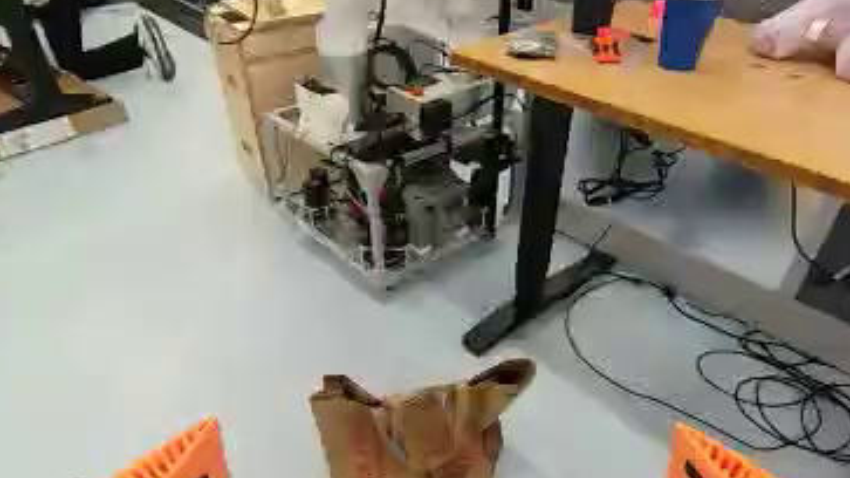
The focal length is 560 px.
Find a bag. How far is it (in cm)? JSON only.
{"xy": [413, 453], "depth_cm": 97.6}
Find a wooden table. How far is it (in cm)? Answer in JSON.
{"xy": [741, 132], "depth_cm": 73.7}
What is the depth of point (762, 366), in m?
1.367
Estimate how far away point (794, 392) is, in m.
1.303
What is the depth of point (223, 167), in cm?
215.8
